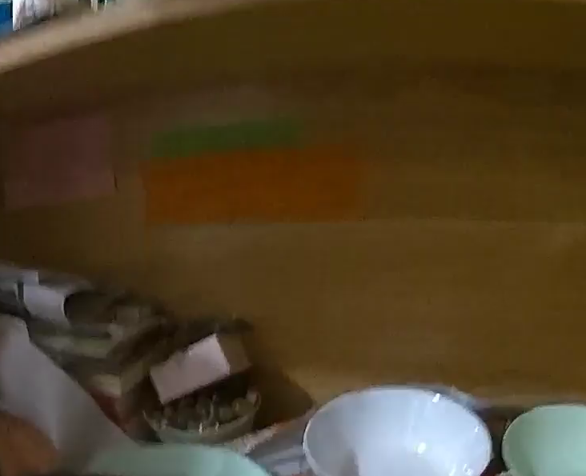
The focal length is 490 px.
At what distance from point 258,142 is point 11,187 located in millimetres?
280

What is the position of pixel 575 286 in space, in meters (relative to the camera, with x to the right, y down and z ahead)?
(0.267, 0.030, 0.409)

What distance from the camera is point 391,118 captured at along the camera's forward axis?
1.369 ft

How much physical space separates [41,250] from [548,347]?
1.750 feet

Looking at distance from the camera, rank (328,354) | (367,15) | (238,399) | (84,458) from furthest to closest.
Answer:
(328,354), (238,399), (84,458), (367,15)

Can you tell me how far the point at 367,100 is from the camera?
1.371 ft

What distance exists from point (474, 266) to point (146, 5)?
1.113ft

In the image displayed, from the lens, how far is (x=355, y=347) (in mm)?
454

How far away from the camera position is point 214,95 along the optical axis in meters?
0.438

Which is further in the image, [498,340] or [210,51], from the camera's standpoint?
[498,340]

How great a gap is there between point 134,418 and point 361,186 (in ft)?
0.941

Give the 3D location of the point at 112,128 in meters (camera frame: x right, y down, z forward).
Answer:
(-0.172, -0.115, 0.458)

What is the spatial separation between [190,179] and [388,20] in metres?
0.259

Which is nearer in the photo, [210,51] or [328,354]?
[210,51]

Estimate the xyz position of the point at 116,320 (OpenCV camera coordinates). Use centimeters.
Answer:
(-15.7, 7.1, 41.4)

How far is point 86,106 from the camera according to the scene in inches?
18.01

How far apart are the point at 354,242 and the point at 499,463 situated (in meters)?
0.233

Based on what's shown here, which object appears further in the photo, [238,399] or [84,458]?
[238,399]

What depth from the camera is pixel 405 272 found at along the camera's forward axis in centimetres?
43.7

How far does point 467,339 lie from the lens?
1.425 ft

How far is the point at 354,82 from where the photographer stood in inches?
16.43

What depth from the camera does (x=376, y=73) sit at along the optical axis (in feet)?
1.351

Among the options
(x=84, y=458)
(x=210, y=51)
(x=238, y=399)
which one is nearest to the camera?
(x=210, y=51)
